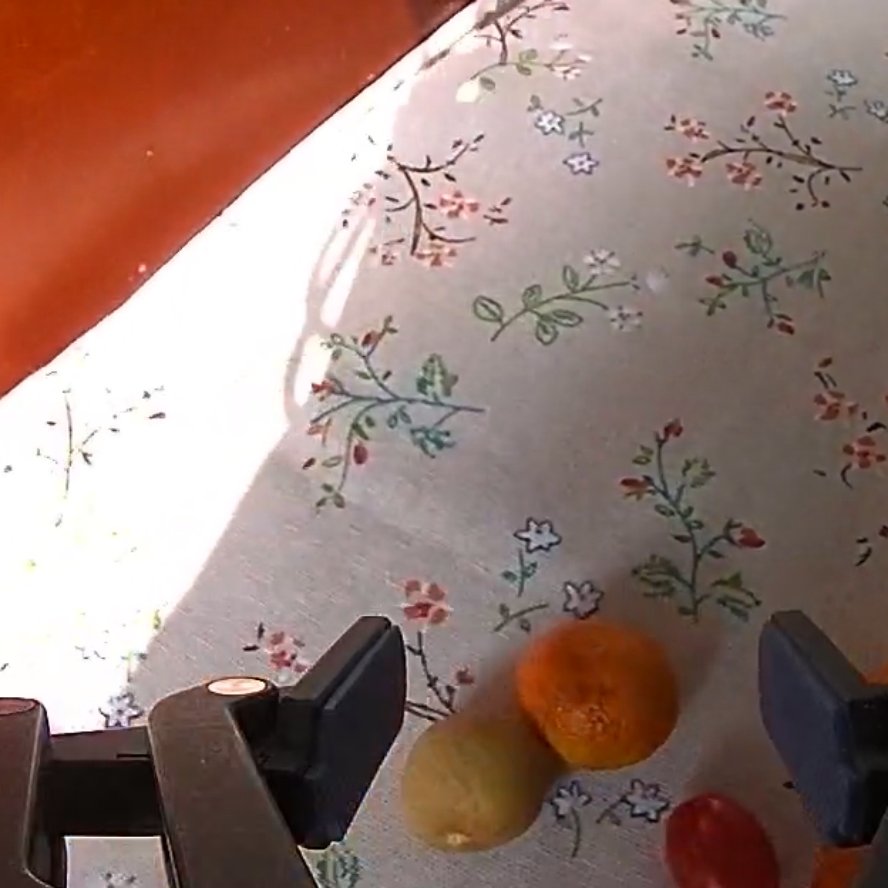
Input: how wide the small orange @ column 598, row 688 is? No need to be exact. Answer in a sentence.
Output: The width across the small orange @ column 598, row 688 works out to 3 centimetres.
Input: Estimate the distance between the camera and the small orange @ column 598, row 688. No need to be exact. Answer in a sentence.
Output: From the viewpoint of this photo, the small orange @ column 598, row 688 is 19 centimetres away.
